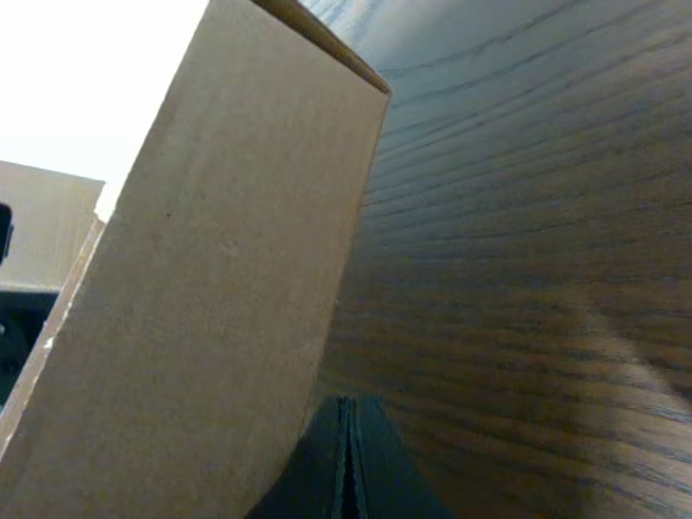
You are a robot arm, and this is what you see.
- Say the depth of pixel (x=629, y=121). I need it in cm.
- 11.4 cm
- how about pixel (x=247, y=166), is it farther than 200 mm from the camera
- no
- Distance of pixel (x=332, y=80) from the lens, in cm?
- 9.8 cm
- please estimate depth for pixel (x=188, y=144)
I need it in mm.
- 78 mm
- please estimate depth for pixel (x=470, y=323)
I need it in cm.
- 14.8 cm
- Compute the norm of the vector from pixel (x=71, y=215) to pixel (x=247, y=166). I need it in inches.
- 35.6 in
